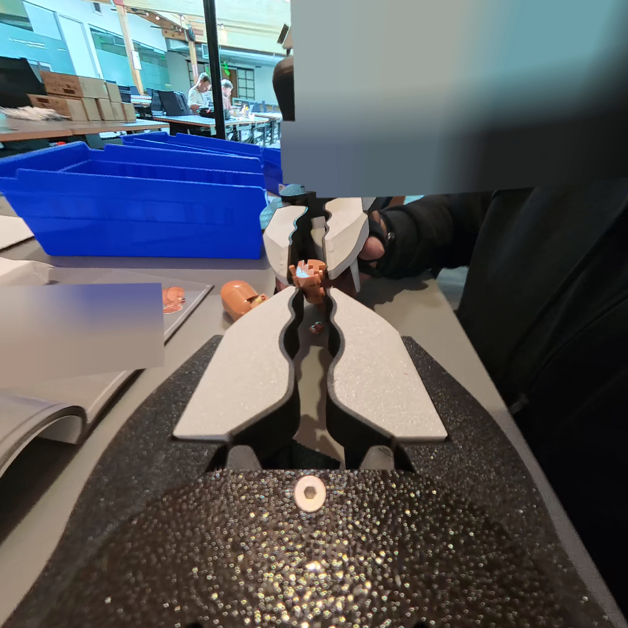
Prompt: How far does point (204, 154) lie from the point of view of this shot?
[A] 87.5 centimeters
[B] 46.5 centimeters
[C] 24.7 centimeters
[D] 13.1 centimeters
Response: [B] 46.5 centimeters

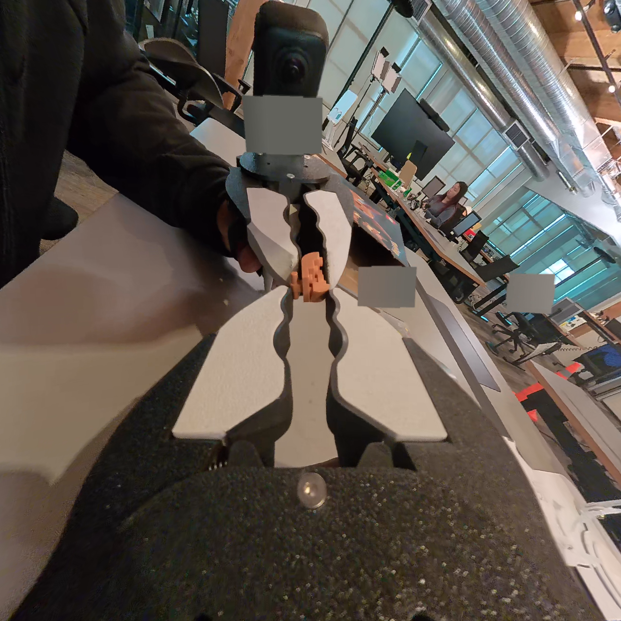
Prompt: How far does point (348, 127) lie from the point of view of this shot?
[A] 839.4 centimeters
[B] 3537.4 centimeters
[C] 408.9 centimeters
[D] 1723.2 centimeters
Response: [C] 408.9 centimeters

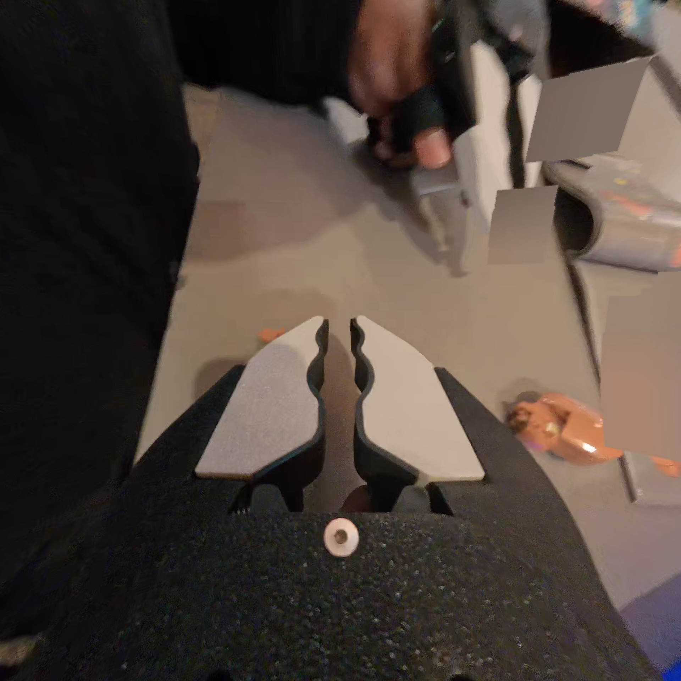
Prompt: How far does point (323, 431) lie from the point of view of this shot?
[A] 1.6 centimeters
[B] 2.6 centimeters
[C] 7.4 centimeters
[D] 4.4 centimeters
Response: [C] 7.4 centimeters

